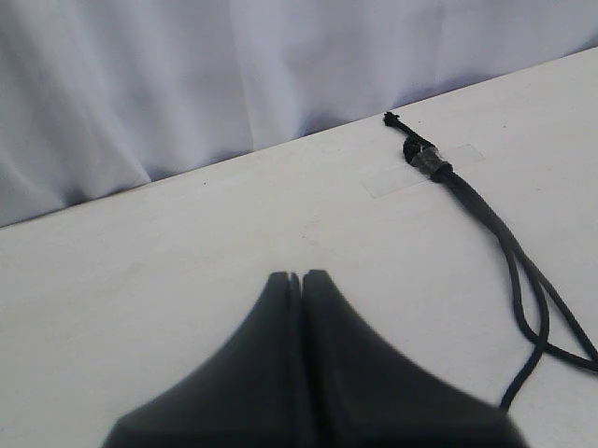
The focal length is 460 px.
The spot at (13, 301) is at a depth of 0.462 metres.
The spot at (163, 357) is at a depth of 0.404 metres.
The spot at (528, 289) is at a depth of 0.413 metres.
The spot at (120, 93) is at a depth of 0.477 metres.
The spot at (517, 35) is at a depth of 0.607 metres.
